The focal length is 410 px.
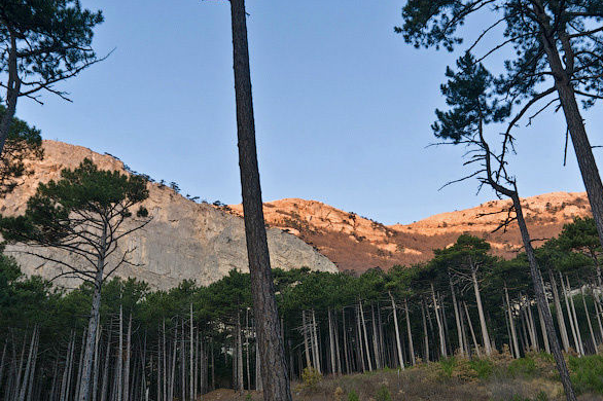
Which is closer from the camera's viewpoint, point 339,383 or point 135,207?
point 339,383

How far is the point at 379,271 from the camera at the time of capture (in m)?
40.7

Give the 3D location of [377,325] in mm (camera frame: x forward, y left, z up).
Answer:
(40354, -7678, -12340)

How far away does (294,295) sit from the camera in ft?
112

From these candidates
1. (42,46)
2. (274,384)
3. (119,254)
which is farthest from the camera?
(119,254)

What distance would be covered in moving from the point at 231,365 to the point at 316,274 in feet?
45.3

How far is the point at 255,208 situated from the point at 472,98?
724 cm

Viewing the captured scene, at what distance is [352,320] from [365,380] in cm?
1649

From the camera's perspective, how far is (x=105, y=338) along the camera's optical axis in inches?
1268

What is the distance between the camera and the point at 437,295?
36.8 metres

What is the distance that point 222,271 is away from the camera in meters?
62.4

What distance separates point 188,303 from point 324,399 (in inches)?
534

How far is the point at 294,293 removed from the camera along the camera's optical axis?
3430 cm

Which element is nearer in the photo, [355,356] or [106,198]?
[106,198]

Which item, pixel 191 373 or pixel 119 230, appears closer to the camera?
pixel 191 373

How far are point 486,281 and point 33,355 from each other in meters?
31.6

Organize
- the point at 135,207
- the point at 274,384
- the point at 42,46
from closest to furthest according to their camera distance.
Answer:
the point at 274,384 → the point at 42,46 → the point at 135,207

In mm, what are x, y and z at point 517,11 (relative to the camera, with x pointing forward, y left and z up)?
(8131, -4629, 4041)

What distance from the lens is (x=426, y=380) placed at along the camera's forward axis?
2258 centimetres

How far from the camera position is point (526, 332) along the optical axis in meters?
43.0

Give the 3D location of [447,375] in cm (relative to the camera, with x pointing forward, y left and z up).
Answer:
(2267, -829, -986)

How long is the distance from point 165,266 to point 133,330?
92.5 ft

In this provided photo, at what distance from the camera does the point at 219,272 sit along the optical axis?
62.1m
